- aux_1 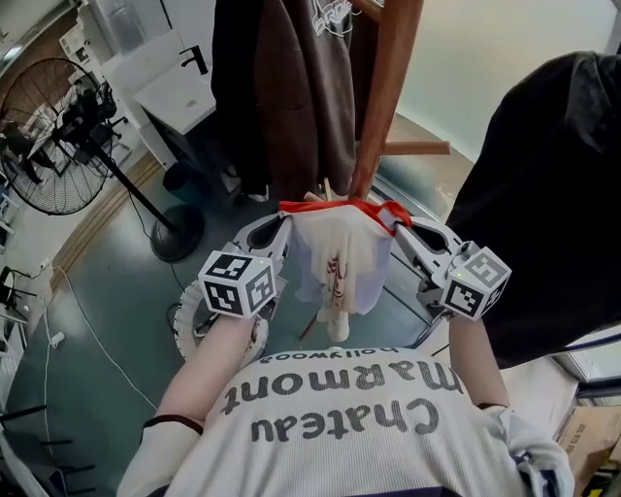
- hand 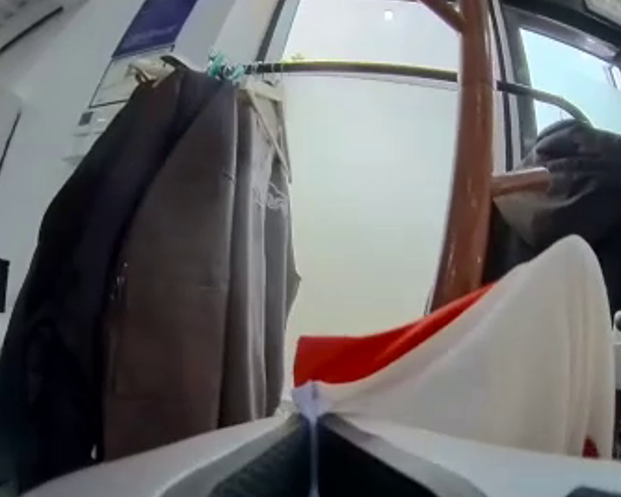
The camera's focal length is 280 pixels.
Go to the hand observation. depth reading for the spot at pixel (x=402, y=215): 36.4 inches
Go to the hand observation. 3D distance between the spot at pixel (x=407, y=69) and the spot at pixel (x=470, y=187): 20.4 inches
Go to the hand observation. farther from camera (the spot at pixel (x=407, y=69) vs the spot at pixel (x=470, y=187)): the spot at pixel (x=407, y=69)
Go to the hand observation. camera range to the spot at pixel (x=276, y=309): 25.5 inches
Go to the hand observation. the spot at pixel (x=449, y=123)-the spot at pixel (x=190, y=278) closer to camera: the spot at pixel (x=190, y=278)
